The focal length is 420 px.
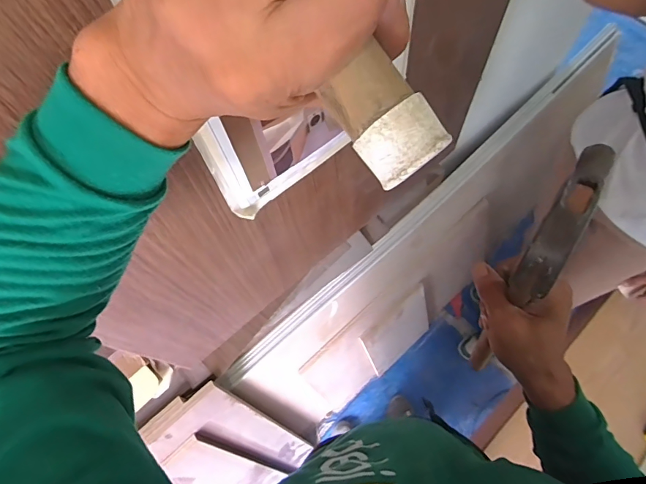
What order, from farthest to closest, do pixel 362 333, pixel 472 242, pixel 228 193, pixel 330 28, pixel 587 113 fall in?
pixel 472 242 → pixel 362 333 → pixel 587 113 → pixel 228 193 → pixel 330 28

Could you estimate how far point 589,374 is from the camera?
3.356 ft

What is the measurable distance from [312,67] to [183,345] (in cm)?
70.9

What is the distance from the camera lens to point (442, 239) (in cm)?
130.6

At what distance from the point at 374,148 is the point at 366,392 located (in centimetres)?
151.4

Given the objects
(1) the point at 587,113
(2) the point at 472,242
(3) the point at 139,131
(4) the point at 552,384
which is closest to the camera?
(3) the point at 139,131

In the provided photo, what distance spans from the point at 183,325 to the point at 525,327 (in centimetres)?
53.8

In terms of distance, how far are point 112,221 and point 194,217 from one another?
0.274 meters

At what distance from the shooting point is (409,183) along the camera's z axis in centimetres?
109.1

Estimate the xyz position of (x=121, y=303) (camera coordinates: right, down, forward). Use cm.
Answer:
(-24.9, 7.5, 52.7)

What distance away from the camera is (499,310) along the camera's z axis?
1.277 ft

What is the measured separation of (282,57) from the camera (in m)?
0.141

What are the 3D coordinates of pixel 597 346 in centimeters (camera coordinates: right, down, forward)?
(69.2, 26.4, 102.1)

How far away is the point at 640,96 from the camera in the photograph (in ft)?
2.409

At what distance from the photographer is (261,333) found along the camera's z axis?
1.014 meters

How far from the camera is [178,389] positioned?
928mm

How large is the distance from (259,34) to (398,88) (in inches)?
2.11

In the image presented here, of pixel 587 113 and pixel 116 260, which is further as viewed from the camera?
pixel 587 113

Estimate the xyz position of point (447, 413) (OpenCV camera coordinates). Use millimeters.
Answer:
(456, 627, 1507)

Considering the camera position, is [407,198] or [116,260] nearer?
[116,260]

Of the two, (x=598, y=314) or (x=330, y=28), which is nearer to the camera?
(x=330, y=28)

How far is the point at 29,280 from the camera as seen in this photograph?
241 millimetres

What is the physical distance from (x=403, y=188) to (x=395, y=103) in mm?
956
